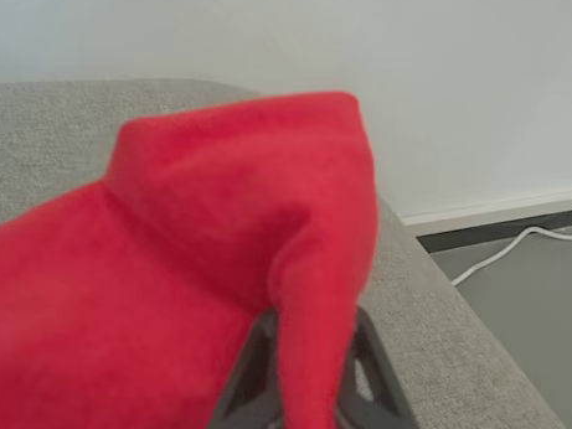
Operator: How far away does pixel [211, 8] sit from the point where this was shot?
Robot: Roughly 45.3cm from the viewpoint.
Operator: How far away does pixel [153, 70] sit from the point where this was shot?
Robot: Roughly 46.5cm from the viewpoint.
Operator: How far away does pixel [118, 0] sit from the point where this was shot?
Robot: Roughly 42.7cm from the viewpoint.
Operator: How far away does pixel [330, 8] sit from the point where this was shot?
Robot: Roughly 48.4cm from the viewpoint.
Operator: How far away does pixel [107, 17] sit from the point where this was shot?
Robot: Roughly 43.2cm from the viewpoint.
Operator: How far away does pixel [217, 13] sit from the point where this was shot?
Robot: Roughly 45.6cm from the viewpoint.
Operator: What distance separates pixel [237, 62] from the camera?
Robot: Estimated at 48.5cm.
